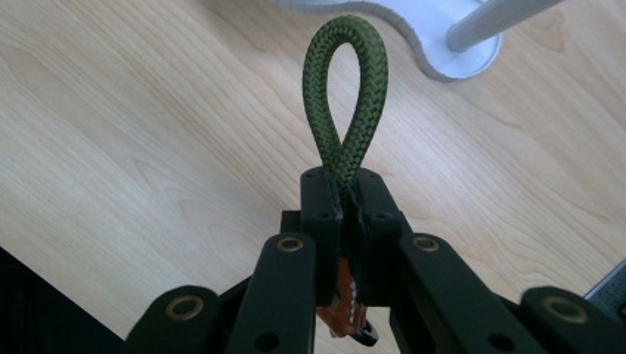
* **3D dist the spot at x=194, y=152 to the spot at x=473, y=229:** 9 inches.
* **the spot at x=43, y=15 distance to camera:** 9 inches.
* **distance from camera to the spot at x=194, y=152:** 10 inches.
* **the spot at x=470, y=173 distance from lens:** 10 inches.
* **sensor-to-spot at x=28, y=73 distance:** 9 inches.
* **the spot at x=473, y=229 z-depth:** 10 inches.
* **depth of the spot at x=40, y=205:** 10 inches.
